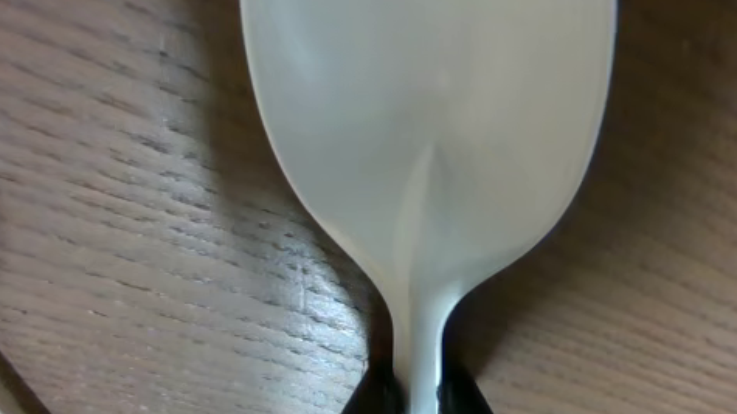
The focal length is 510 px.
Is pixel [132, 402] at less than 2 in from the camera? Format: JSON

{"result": false}

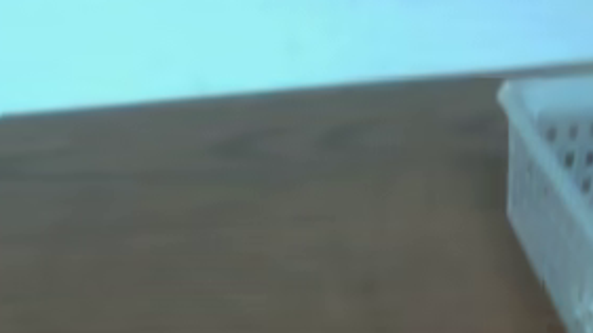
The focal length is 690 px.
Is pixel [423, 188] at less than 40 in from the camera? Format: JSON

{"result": true}

